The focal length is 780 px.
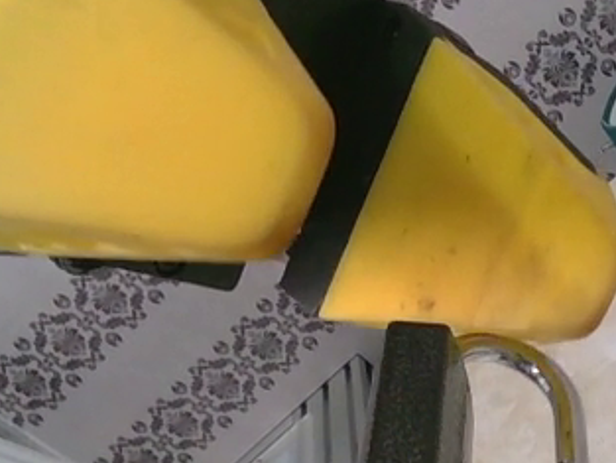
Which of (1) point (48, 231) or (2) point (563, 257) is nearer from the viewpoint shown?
(1) point (48, 231)

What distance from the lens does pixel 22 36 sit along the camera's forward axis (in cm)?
7.4

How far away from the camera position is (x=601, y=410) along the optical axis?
1.381 ft

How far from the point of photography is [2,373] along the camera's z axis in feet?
2.412

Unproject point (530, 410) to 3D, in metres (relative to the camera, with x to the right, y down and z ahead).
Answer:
(0.140, 0.113, 0.473)

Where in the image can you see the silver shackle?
(542, 387)

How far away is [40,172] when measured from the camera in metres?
0.075

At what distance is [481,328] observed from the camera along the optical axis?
12.2 cm

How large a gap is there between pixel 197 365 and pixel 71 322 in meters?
0.119

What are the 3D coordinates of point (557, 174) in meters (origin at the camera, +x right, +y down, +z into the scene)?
(0.039, -0.009, 0.117)

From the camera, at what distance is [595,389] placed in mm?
438

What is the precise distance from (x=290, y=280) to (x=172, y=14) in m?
0.095

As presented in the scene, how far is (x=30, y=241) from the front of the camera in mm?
81

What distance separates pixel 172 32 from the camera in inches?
2.83

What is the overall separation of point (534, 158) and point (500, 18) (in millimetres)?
537

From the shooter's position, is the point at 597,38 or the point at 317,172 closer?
the point at 317,172

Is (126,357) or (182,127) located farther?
(126,357)

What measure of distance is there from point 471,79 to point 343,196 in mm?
35

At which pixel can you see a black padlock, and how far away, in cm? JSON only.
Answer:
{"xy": [410, 424], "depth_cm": 8.2}
